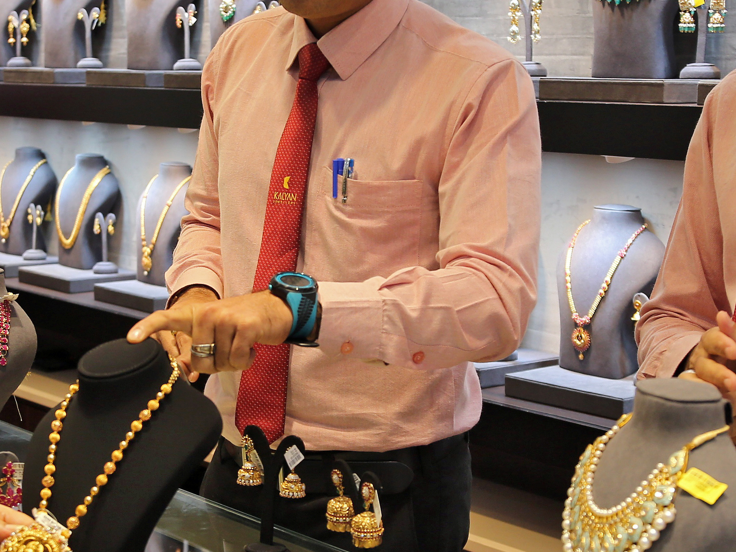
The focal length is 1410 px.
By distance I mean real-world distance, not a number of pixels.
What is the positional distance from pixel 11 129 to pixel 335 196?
3.93 meters

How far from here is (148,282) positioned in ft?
13.7

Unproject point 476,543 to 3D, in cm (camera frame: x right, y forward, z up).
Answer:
(23, 299, -57)

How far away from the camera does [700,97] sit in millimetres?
2619

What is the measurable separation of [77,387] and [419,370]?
1.68ft

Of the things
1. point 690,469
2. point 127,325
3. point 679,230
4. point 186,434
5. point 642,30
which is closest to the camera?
point 690,469

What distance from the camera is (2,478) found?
1.81 meters

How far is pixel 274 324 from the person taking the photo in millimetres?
1562

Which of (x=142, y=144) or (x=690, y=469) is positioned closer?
(x=690, y=469)

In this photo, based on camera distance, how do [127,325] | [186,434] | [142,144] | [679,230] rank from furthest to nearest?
[142,144] > [127,325] > [679,230] > [186,434]

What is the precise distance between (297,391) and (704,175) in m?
0.58

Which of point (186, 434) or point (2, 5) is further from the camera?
point (2, 5)

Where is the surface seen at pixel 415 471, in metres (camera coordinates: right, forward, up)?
(0.06, 1.84, -0.26)

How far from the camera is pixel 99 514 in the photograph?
1.40 metres

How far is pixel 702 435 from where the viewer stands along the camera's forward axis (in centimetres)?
114

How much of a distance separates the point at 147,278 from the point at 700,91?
204 cm

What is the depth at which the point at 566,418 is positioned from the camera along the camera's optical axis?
2911 millimetres

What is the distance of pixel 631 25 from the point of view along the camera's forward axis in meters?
2.83

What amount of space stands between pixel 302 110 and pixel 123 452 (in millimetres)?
616

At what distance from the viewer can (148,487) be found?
141cm

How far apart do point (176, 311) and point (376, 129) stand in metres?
0.41

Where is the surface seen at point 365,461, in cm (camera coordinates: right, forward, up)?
(0, 180, -24)

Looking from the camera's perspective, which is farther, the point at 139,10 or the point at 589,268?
the point at 139,10
